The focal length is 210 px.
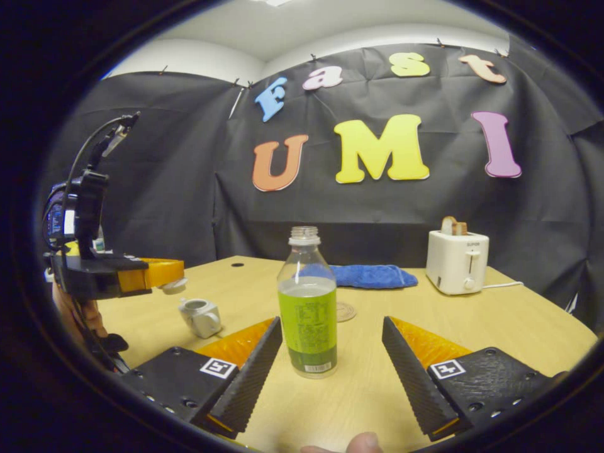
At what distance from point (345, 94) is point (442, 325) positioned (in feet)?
3.561

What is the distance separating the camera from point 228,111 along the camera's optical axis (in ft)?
4.156

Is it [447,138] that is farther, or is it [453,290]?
[447,138]

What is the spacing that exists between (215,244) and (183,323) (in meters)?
0.940

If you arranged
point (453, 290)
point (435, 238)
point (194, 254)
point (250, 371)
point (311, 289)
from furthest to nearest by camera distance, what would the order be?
point (194, 254)
point (435, 238)
point (453, 290)
point (311, 289)
point (250, 371)

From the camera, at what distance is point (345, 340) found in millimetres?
269

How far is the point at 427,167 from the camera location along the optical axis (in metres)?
0.578

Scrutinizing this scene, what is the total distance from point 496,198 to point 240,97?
1813 mm

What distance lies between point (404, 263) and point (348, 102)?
84.3cm

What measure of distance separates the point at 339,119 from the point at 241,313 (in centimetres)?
90.6

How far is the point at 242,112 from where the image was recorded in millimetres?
1209

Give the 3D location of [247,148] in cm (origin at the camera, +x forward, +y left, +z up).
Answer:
(110.3, 34.2, 52.7)

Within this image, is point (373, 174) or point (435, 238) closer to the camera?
point (435, 238)

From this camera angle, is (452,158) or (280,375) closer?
(280,375)

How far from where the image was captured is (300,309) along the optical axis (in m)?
0.165

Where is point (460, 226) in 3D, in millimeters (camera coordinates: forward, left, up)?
(411, -410, 4)

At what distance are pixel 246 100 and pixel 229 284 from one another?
1.449 meters

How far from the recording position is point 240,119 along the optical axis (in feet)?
3.960

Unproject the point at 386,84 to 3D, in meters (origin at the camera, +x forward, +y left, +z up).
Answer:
(0.663, -0.354, 0.771)

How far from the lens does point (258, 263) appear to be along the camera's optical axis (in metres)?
0.851

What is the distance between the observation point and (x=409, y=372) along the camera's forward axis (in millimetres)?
66

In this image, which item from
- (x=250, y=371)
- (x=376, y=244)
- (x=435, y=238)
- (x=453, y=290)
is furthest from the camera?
(x=376, y=244)

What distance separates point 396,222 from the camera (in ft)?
2.099
